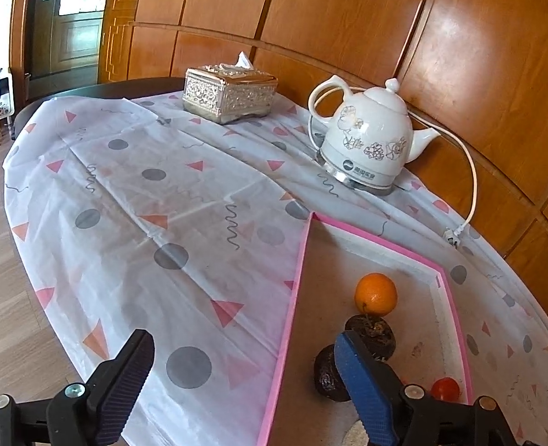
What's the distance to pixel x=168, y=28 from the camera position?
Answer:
81.5 cm
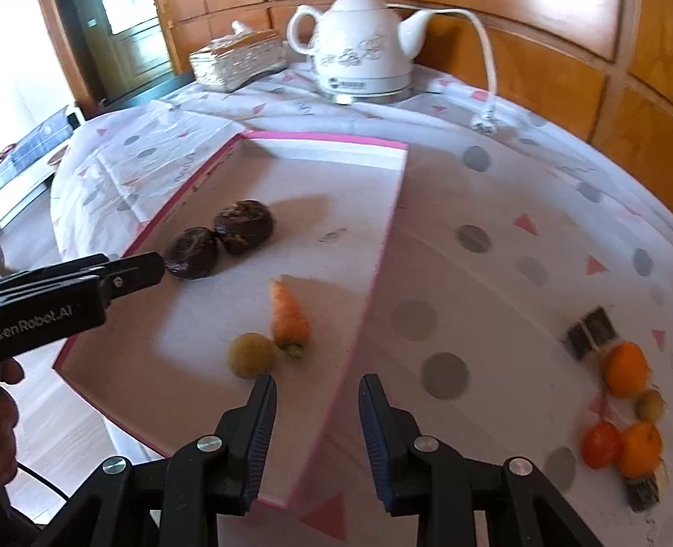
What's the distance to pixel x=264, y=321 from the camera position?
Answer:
20.2 cm
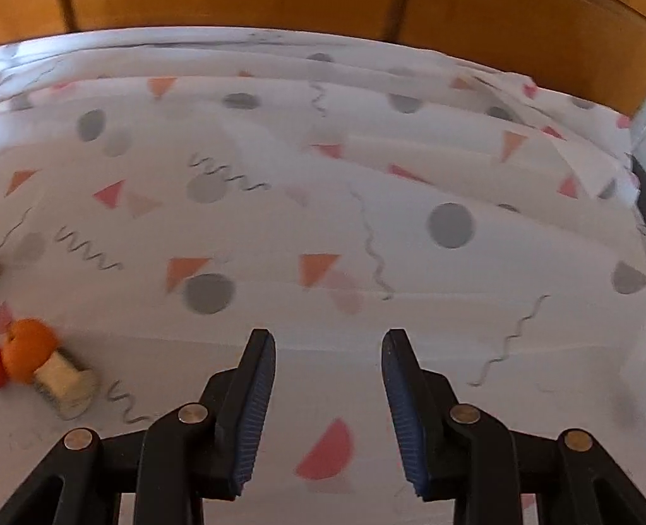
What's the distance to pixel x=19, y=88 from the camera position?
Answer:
31.0 cm
